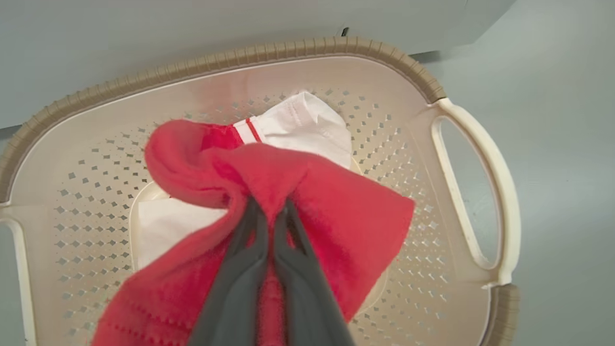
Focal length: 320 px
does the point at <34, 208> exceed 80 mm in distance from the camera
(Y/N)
Y.
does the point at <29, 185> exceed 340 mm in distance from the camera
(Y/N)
N.
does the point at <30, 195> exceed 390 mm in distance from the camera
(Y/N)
N.
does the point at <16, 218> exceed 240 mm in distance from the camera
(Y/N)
N.
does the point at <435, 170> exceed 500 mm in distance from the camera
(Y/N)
N.
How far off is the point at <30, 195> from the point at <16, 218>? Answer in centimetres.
1.7 cm.
